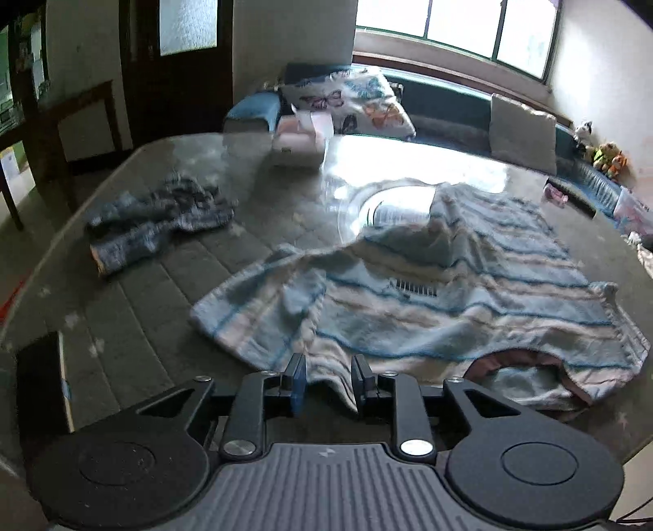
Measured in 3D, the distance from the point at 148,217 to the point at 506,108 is 224.7 cm.
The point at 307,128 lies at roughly 45.3 cm from the camera.
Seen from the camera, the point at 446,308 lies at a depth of 30.5 cm.
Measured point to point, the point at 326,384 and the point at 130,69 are 260.9 cm apart.
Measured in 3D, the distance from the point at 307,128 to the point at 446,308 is 36.0 cm.
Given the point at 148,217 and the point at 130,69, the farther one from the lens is the point at 130,69.
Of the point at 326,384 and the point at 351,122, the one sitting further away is the point at 351,122.
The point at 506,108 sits 156.8 cm from the camera.
